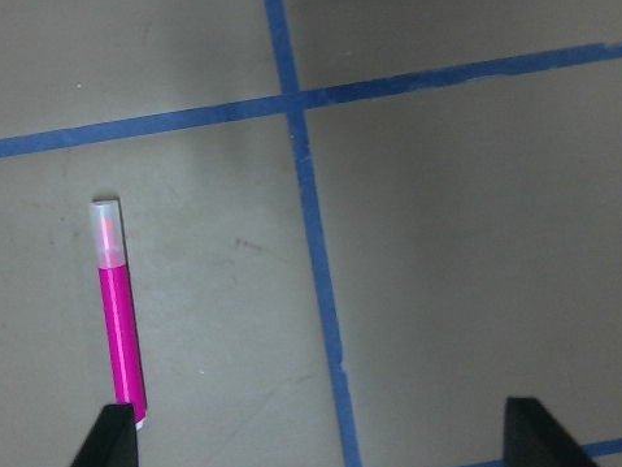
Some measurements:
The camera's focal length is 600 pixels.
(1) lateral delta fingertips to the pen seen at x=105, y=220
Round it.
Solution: 0.11 meters left.
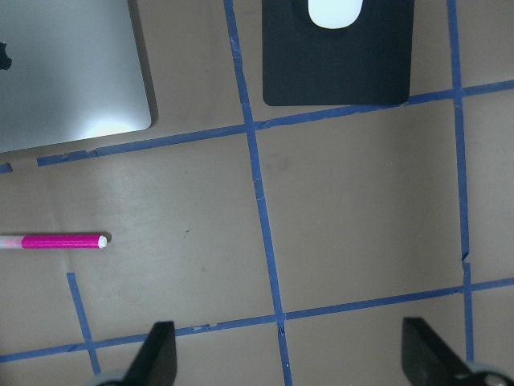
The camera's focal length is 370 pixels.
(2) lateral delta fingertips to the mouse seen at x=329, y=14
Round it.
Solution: 0.06 meters right.
